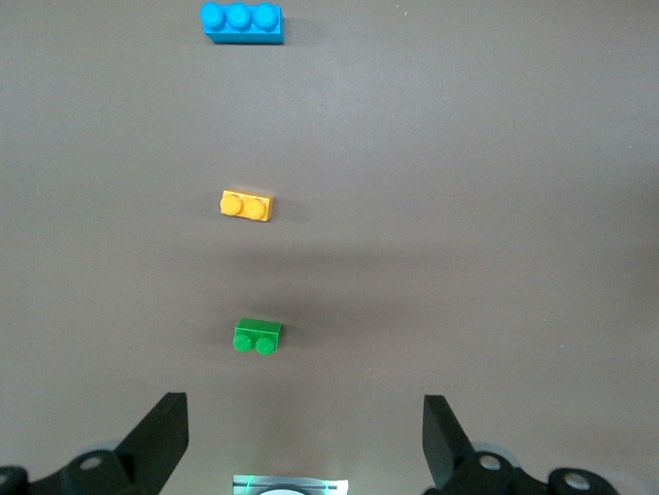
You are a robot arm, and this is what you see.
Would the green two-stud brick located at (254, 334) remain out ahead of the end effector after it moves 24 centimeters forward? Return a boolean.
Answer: true
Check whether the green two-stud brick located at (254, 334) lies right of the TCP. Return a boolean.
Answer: false
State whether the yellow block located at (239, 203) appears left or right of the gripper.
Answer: left
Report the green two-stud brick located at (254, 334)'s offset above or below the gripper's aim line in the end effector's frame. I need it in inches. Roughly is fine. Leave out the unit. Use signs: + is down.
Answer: 4
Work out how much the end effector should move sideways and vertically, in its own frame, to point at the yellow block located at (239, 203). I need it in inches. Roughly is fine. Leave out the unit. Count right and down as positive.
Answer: -4, -4
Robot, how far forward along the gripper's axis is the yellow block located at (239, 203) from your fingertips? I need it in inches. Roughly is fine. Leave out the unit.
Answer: 15
